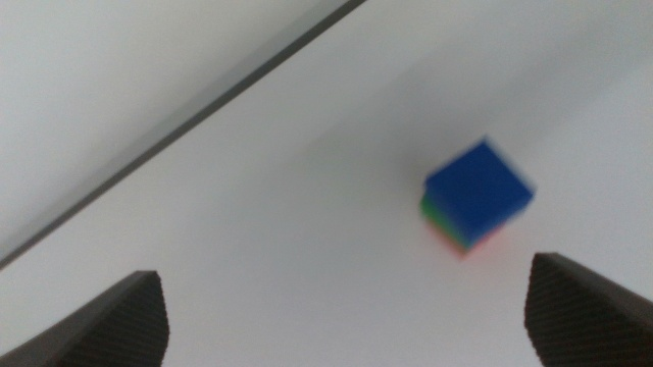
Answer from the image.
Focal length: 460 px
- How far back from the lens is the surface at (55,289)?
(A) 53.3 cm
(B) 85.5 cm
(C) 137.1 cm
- A
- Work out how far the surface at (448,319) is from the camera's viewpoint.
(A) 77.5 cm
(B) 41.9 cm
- B
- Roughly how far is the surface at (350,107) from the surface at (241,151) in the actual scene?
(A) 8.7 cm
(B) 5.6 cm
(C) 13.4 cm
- C
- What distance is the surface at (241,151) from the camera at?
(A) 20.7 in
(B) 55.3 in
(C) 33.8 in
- A
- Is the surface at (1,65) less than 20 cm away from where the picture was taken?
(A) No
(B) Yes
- A
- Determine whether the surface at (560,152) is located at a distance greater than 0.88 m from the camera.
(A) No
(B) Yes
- A
